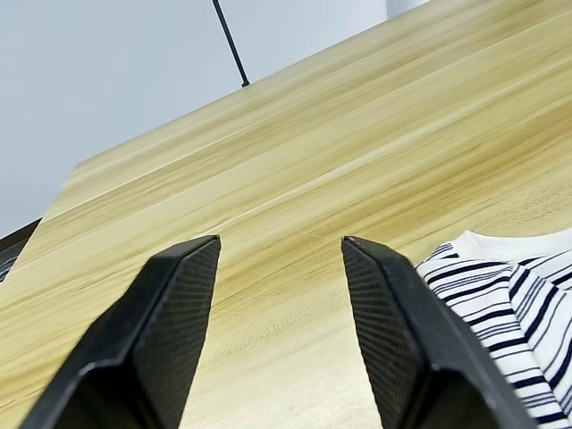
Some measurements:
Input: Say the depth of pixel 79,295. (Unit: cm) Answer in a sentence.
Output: The range from the camera to pixel 79,295 is 33.0 cm.
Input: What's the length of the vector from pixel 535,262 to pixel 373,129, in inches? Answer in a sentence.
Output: In the real scene, pixel 535,262 and pixel 373,129 are separated by 10.5 in, point to point.
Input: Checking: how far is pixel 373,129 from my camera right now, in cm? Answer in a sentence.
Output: Pixel 373,129 lies at roughly 39.1 cm from the camera.
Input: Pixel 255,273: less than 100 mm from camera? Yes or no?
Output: No
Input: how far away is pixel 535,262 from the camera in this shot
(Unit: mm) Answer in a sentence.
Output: Pixel 535,262 is at a depth of 192 mm.
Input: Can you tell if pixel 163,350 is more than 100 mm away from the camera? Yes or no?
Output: No
